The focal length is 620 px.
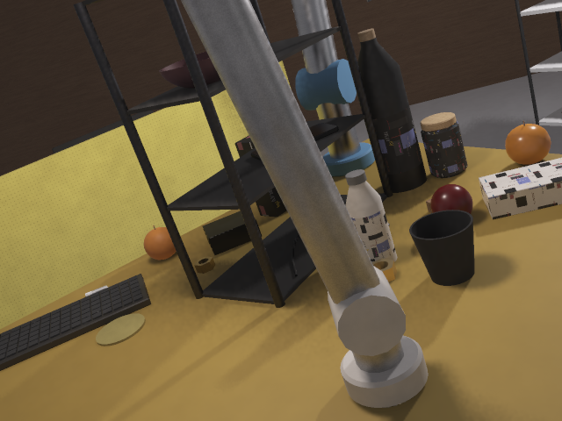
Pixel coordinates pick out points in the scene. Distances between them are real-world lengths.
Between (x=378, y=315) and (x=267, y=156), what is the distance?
20.0cm

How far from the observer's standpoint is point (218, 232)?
1206 mm

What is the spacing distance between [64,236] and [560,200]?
1.155 metres

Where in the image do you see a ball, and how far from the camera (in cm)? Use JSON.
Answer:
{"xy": [451, 199], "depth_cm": 97.4}

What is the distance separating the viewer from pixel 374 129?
1.157 m

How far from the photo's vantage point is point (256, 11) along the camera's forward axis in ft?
3.867

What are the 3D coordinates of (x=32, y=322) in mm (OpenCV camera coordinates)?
(-462, 208, 1144)

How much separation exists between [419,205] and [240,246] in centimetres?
35.3

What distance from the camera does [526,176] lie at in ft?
3.272

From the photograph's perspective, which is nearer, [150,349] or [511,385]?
[511,385]

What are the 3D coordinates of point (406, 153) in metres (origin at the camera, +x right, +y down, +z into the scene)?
(0.239, -0.110, 1.176)

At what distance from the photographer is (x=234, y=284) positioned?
104.9 centimetres

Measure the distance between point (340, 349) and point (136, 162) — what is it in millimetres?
999

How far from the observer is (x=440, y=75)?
14.690 ft

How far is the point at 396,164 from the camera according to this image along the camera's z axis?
1184 millimetres

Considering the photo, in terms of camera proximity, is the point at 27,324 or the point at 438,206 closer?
the point at 438,206

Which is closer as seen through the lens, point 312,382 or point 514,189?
point 312,382

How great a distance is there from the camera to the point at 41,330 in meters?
1.097
